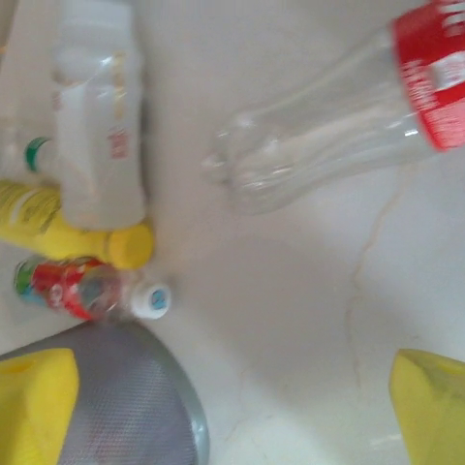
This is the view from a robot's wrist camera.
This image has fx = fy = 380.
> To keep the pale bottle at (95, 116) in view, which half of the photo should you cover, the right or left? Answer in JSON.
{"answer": "right"}
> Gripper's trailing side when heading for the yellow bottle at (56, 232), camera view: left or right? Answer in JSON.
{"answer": "right"}
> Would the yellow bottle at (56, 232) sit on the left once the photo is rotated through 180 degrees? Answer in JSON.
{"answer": "no"}
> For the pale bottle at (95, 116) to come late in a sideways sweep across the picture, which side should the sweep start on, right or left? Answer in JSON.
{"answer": "right"}
